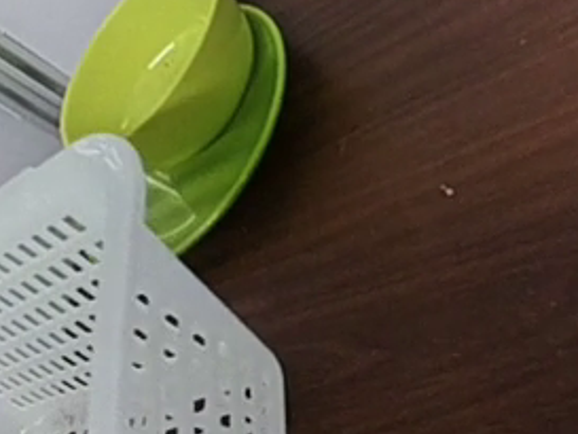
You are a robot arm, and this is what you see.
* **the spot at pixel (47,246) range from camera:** 9.7 inches
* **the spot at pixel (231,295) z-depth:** 11.9 inches
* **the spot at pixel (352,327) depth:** 10.0 inches
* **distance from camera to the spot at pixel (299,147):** 12.3 inches
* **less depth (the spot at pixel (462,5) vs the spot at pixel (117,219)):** the spot at pixel (117,219)
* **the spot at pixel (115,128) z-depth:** 14.8 inches
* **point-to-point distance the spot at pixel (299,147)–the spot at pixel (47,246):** 4.8 inches
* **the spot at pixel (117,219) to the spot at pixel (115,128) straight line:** 8.2 inches
